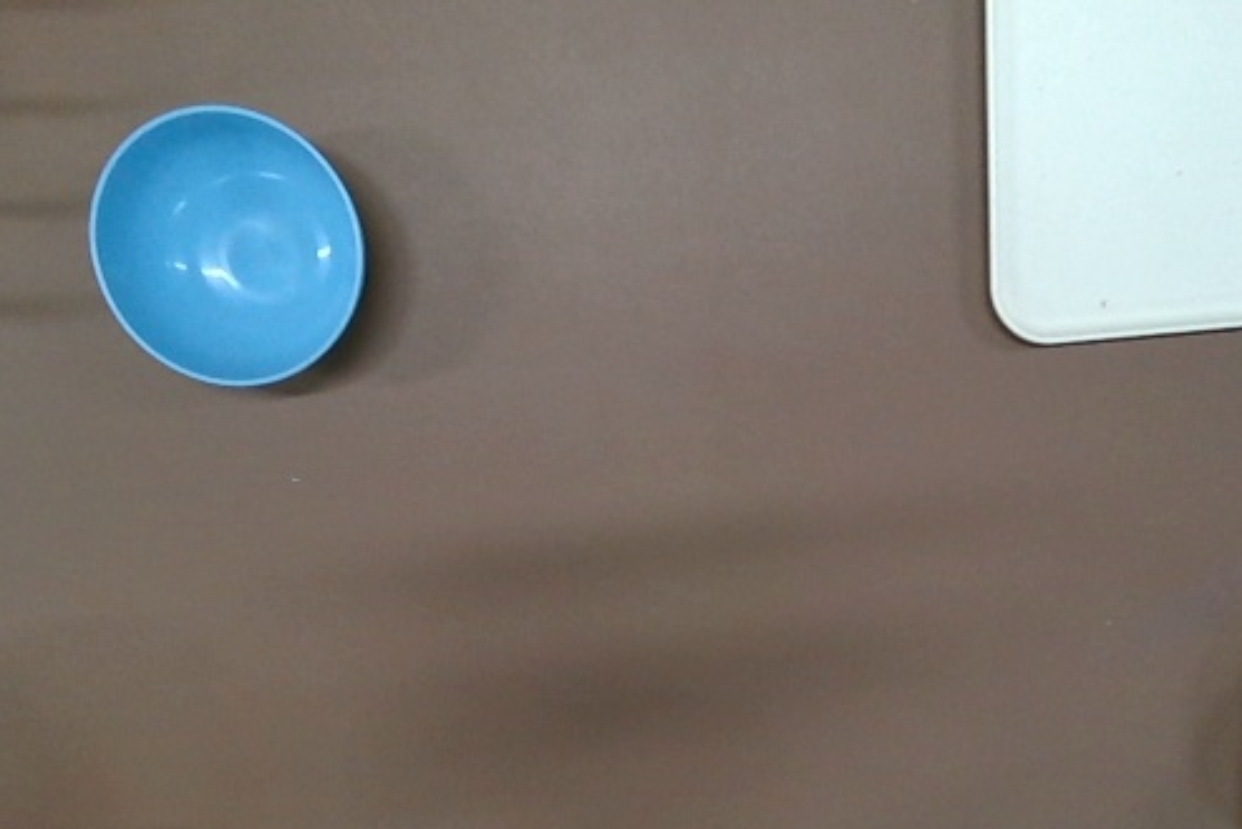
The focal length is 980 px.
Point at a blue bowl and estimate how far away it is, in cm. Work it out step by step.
Pixel: (225, 235)
Edges: (227, 107), (227, 384)
Size in the image = 384 - 107 = 277 px
Actual size ≈ 13.5 cm
Distance = focal length * actual size / size in the image = 980 * 13.5 / 277 = 47.8 cm
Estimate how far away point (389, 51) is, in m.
0.509
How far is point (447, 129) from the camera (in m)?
0.518
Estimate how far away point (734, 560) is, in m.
0.575
